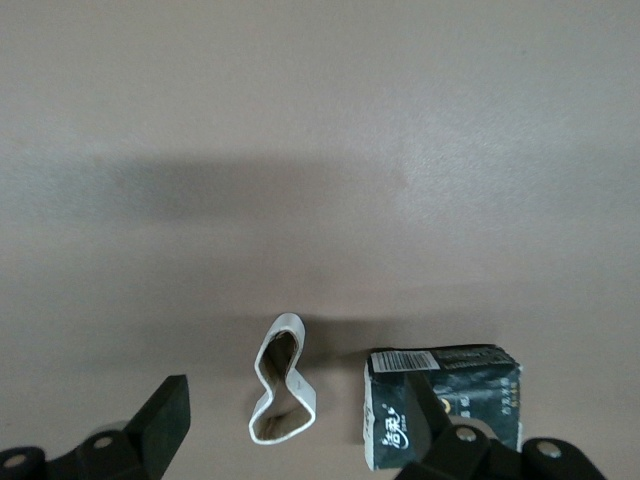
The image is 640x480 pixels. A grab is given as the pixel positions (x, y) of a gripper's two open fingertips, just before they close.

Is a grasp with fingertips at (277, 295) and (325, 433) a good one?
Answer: Yes

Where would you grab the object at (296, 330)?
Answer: [[269, 447], [290, 299]]

